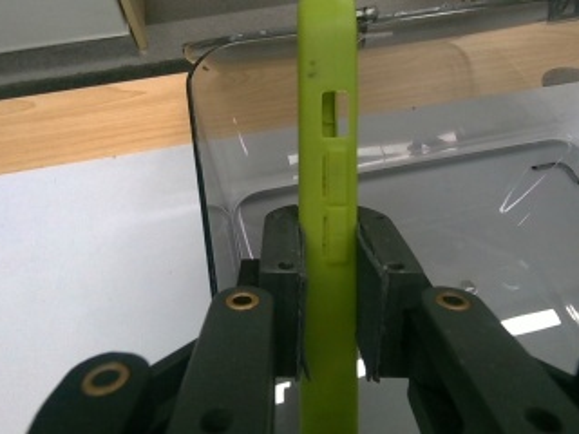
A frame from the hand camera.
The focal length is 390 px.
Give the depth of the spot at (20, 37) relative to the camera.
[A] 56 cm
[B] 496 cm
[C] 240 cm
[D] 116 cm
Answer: [D] 116 cm
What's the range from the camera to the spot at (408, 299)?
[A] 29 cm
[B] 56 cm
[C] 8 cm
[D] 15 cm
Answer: [C] 8 cm
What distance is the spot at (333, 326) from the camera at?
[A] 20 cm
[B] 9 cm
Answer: [B] 9 cm
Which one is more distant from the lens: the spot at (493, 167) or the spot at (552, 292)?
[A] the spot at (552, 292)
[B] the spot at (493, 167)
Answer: [B] the spot at (493, 167)
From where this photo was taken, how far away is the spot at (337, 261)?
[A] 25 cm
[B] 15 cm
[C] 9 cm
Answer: [C] 9 cm
